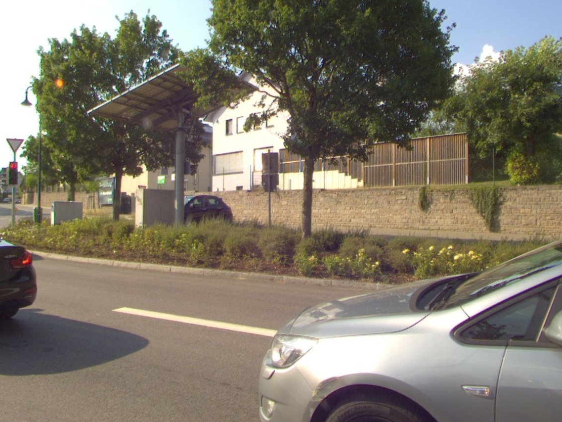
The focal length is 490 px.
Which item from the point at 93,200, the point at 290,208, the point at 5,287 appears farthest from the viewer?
the point at 93,200

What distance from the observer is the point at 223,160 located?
43479mm

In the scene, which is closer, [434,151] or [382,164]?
[434,151]

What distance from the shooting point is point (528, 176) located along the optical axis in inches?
866

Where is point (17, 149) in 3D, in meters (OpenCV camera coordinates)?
(-13.52, -3.04, 24.14)

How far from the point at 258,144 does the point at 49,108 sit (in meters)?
24.6

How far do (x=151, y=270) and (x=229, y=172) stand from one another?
32.2m

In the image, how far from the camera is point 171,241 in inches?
491

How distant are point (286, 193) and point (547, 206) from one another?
48.6 ft

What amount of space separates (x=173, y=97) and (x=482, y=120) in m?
13.5

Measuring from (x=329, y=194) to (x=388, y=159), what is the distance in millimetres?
3869

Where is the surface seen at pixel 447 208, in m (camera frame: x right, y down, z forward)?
(7.74, -0.14, 23.11)

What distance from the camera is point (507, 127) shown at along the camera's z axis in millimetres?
19944

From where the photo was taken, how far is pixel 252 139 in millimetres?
40400

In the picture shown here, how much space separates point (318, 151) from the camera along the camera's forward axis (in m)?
12.3

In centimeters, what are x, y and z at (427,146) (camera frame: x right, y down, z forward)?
(779, -333, 2632)

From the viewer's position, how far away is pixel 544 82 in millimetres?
21266

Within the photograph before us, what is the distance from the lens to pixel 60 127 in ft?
56.4

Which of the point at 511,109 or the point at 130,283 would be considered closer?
the point at 130,283

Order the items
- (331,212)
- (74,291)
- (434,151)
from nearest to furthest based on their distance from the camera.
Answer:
(74,291) < (434,151) < (331,212)

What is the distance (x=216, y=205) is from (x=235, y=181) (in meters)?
19.8

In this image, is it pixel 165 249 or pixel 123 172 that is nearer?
pixel 165 249

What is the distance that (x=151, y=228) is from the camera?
13.4 metres
